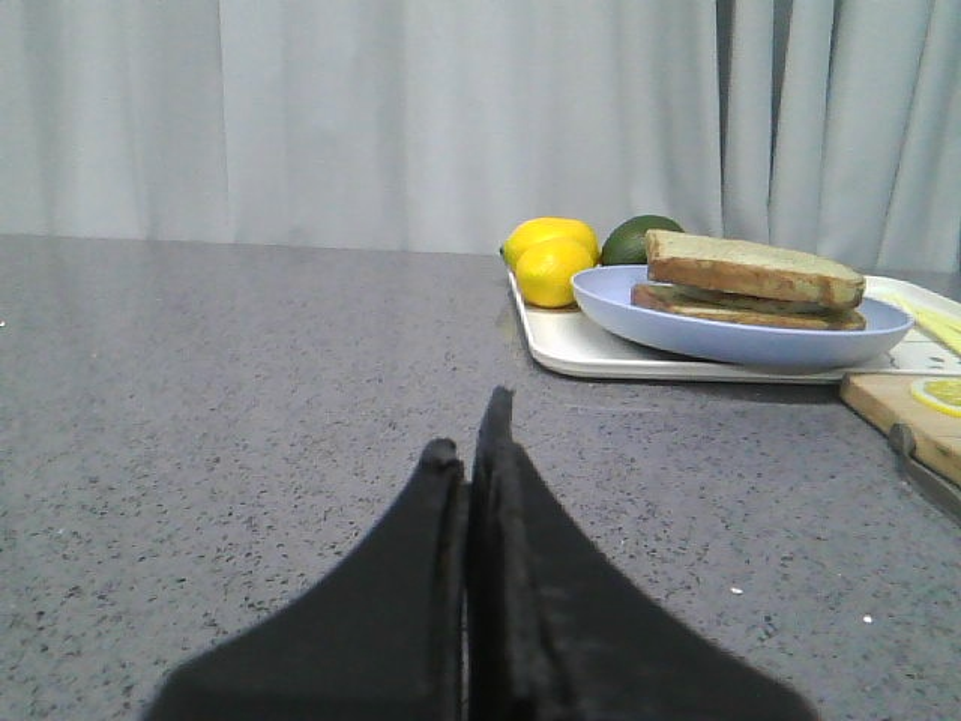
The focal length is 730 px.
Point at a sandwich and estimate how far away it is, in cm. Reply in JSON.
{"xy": [715, 278], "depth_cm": 48.3}
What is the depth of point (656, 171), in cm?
78.0
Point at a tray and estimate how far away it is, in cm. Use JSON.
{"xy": [575, 337], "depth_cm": 53.4}
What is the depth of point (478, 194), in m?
0.77
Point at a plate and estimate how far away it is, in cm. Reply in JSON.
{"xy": [822, 346], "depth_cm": 42.0}
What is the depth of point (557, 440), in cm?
37.6
